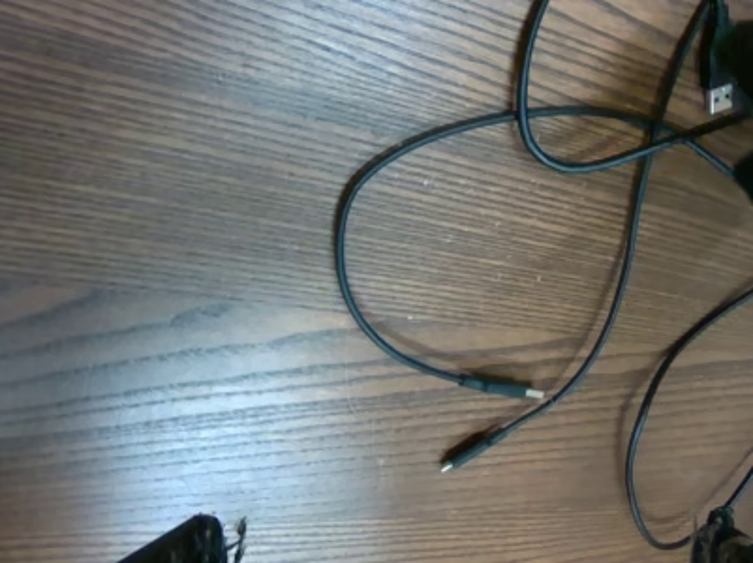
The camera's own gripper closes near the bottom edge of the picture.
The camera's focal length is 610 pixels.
The side of the gripper that the connector located at (494, 387) is on is the right.
From the lens, the connector located at (494, 387) is about 327 mm away.
